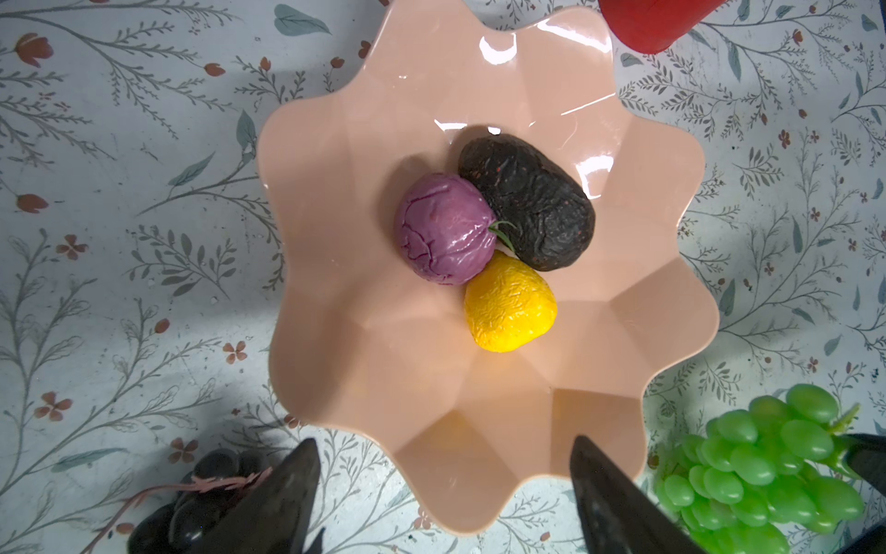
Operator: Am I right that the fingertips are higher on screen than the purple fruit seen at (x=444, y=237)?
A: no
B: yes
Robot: A: no
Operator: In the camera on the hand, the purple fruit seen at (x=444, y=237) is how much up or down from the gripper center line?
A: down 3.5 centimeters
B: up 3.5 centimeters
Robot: B: up 3.5 centimeters
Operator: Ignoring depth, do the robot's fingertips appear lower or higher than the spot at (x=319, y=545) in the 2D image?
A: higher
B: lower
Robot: A: higher
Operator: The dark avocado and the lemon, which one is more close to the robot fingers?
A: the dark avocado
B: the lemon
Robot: B: the lemon
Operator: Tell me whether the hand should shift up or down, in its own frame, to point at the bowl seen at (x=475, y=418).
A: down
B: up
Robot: A: down
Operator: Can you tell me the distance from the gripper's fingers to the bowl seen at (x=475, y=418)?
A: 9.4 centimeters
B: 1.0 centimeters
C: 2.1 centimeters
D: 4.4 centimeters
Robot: A: 9.4 centimeters
